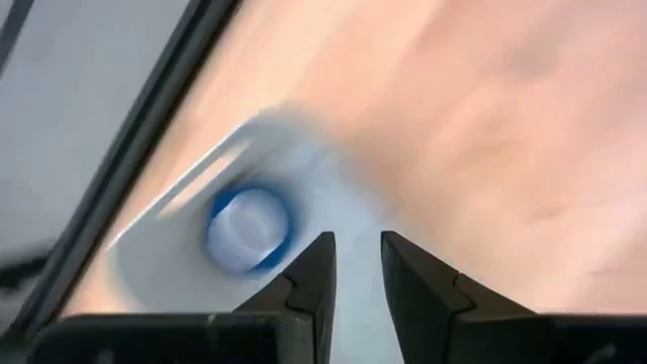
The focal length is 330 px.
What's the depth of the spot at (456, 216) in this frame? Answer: The depth is 8.7 in.
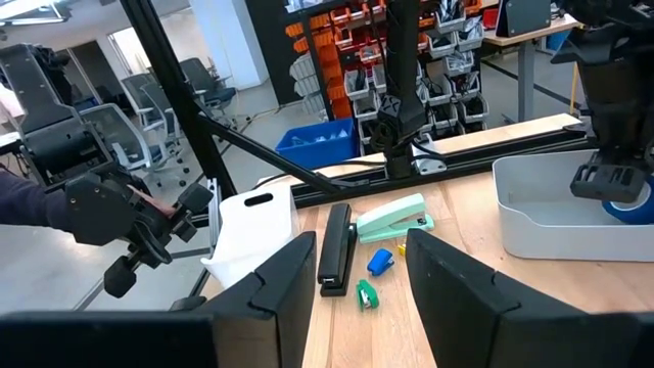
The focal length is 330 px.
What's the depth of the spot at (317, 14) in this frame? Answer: The depth is 93.3 in.
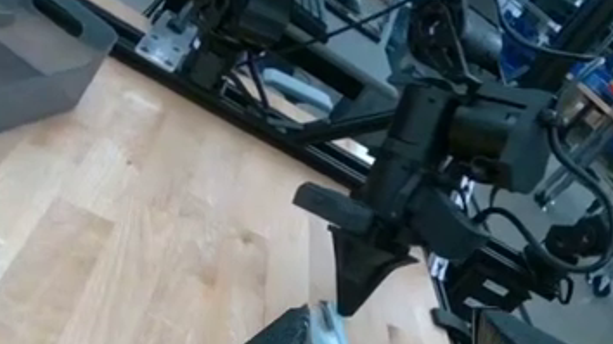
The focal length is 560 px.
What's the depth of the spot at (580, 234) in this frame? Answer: The depth is 32.7 in.
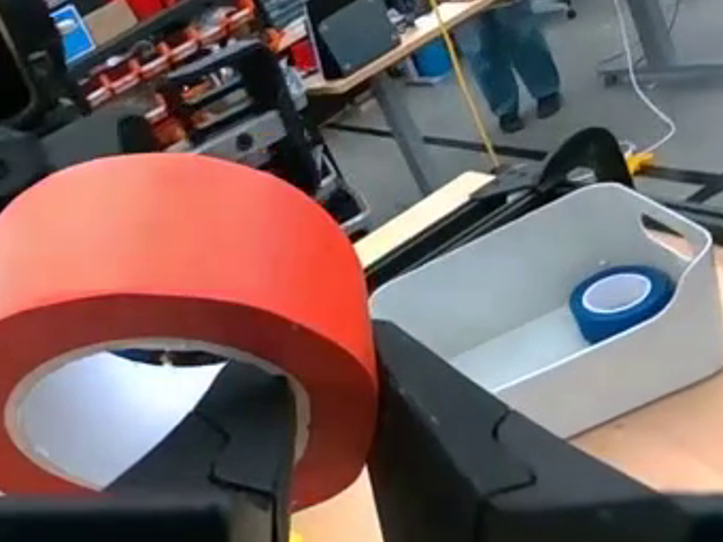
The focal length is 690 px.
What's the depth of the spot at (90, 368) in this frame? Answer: The depth is 4.3 in.
